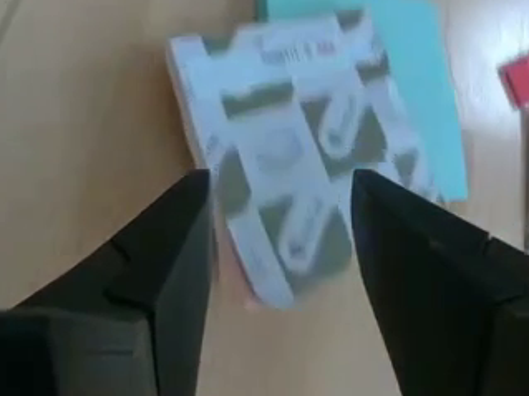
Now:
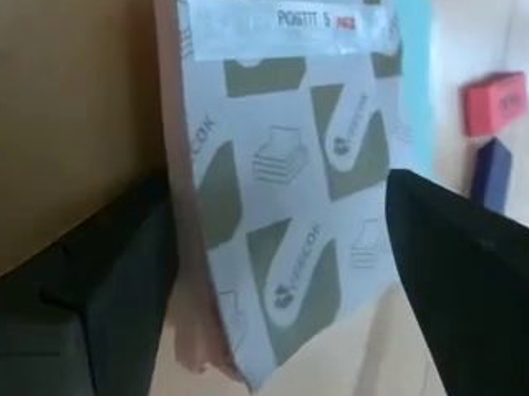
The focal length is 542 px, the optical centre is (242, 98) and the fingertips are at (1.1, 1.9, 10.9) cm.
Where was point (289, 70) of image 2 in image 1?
[278, 93]
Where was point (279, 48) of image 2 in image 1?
[266, 81]
